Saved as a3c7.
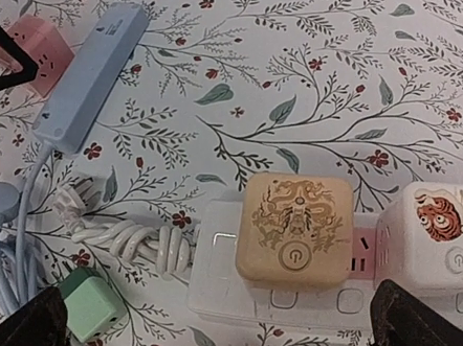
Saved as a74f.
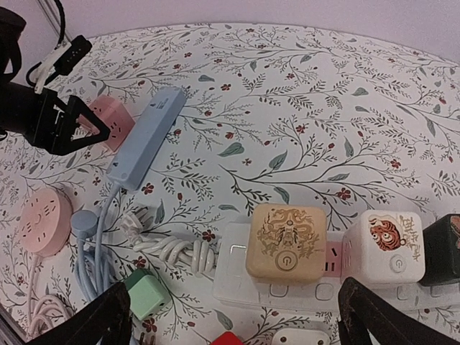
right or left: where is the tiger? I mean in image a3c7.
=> right
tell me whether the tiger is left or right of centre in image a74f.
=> right
